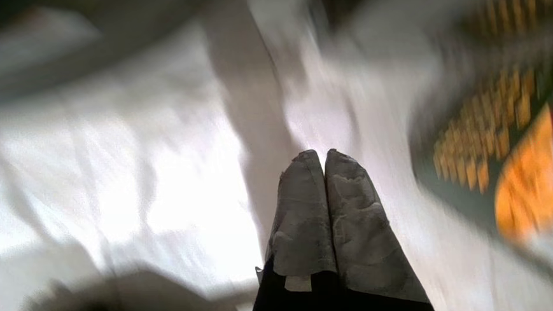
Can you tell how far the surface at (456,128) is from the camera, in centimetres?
It's roughly 59.1 centimetres from the lens.
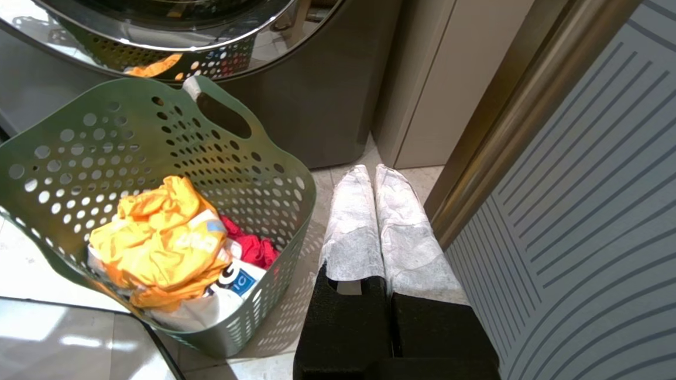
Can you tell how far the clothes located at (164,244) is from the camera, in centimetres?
It's roughly 63.3 centimetres from the lens.
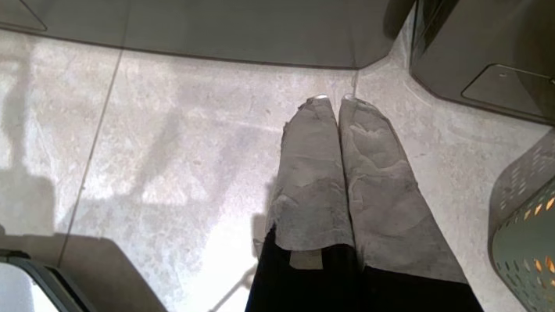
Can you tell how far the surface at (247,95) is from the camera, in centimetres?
It's roughly 71.2 centimetres from the lens.
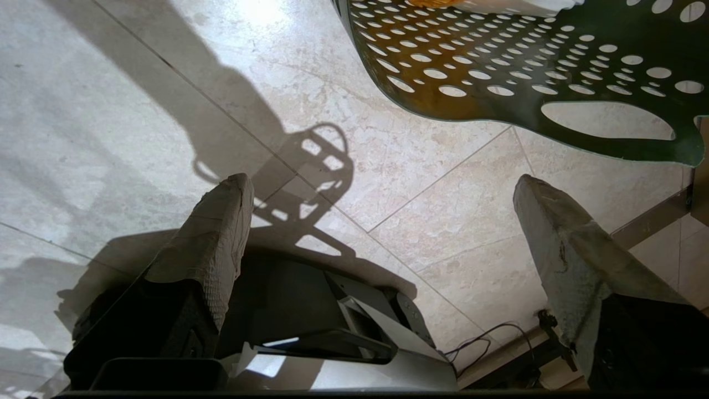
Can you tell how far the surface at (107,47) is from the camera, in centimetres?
It's roughly 41.0 centimetres from the lens.
